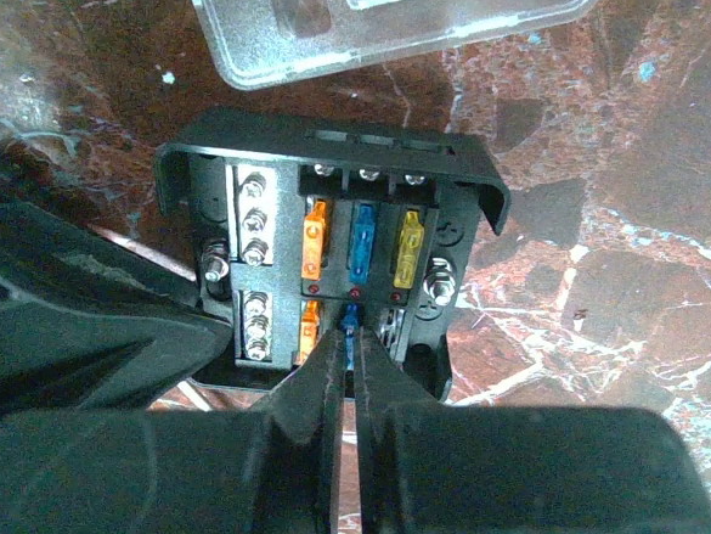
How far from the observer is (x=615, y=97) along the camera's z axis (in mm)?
133

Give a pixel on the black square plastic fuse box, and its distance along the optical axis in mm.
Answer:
[338, 162], 113 mm

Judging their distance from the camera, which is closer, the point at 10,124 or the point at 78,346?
the point at 78,346

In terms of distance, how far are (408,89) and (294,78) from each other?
0.036m

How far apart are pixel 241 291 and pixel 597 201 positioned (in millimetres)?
115

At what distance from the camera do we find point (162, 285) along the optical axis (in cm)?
14.8

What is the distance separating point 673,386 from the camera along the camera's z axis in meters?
0.197

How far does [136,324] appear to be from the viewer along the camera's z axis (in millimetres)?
113

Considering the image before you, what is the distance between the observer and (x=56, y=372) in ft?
0.337

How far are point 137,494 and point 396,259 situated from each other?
0.354 ft

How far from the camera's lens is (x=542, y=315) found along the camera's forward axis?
0.583 ft

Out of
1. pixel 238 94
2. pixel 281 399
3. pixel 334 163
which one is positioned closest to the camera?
pixel 281 399

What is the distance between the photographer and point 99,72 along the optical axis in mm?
133

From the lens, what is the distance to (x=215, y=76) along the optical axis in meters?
0.133

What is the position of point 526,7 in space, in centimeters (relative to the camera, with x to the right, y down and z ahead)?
(3.7, -5.6, 10.4)

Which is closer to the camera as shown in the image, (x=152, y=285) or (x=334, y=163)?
(x=334, y=163)

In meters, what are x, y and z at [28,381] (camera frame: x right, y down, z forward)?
(-0.069, 0.024, 0.098)

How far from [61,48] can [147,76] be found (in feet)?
0.077
